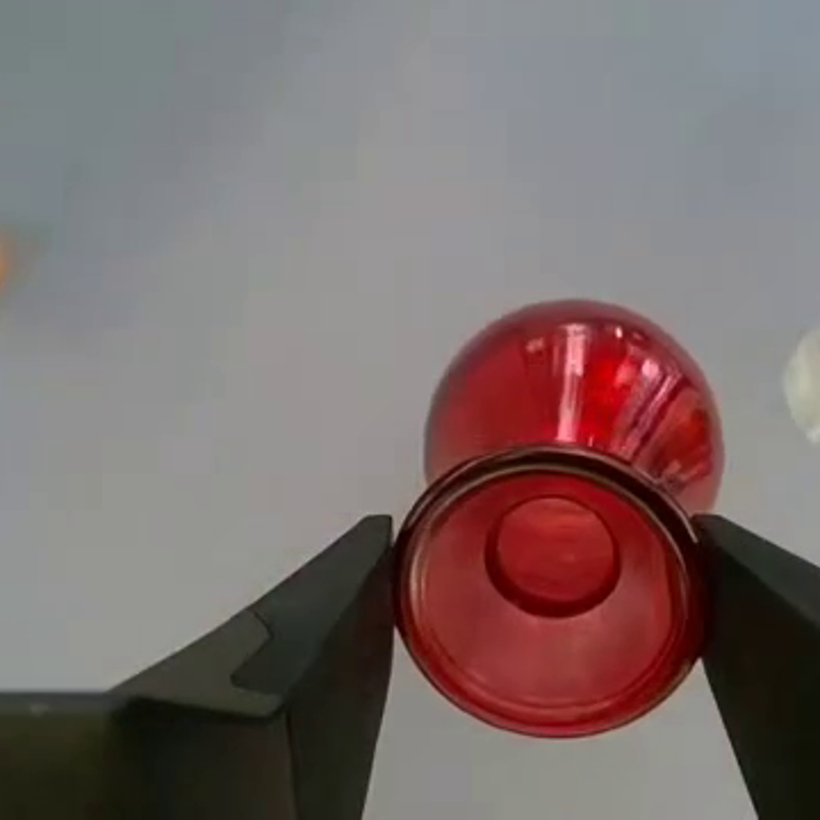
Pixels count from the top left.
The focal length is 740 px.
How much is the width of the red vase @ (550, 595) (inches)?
My estimate is 1.4 inches.
